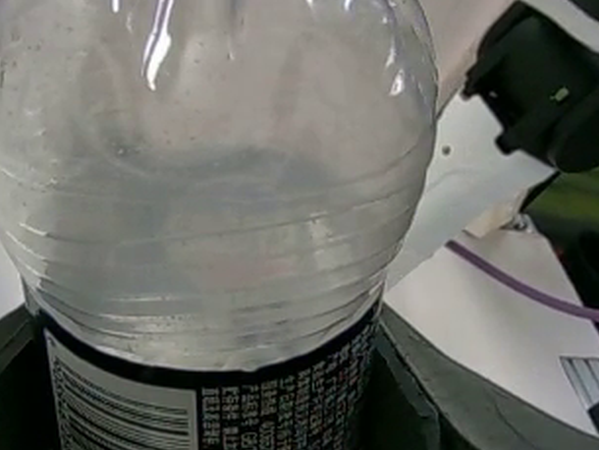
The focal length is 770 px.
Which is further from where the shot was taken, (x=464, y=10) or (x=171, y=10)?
(x=464, y=10)

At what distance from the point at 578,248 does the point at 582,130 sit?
142.4 cm

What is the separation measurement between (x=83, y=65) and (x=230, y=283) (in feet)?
0.092

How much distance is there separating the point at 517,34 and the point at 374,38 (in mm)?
413

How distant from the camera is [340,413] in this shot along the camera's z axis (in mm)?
88

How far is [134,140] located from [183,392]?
0.033m

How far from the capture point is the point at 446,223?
504mm

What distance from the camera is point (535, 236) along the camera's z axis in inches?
44.57

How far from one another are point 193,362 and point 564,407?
88.5cm

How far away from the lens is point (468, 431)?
81 mm

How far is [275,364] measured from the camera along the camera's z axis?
95mm

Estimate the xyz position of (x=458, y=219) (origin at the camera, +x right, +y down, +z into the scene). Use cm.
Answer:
(10.1, -0.4, 50.1)

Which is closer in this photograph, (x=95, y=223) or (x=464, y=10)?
(x=95, y=223)

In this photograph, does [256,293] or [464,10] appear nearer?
[256,293]

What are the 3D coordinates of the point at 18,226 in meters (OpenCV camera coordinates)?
(-0.032, 0.000, 0.086)

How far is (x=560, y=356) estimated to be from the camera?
96.0 cm

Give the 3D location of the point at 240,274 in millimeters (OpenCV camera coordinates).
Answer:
(-7, 5, 84)

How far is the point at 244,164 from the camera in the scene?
0.259 ft

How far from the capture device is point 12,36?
0.258ft

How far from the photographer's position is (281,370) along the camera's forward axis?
0.330 ft
